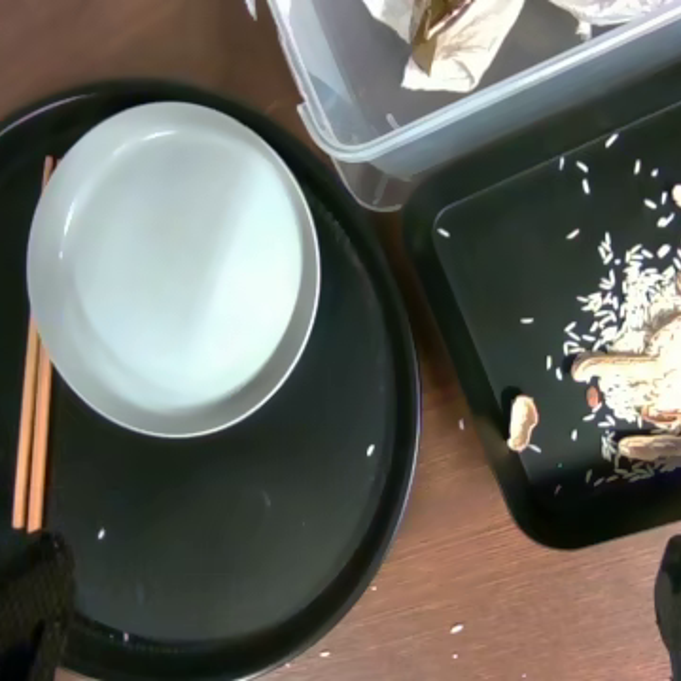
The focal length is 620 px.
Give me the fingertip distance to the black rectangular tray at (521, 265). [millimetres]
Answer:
The gap is 249mm.
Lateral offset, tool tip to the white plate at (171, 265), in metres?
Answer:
Maybe 0.115m left.
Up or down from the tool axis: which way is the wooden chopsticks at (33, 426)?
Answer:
Shift down.
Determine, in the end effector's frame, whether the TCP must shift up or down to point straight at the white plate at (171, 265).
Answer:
It's down.
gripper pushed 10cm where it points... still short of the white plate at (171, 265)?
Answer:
Yes
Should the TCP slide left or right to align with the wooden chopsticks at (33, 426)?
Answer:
Left, no doubt.
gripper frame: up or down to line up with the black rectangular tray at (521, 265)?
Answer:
It's down.
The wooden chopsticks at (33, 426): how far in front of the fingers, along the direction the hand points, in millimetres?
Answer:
Looks like 264mm.
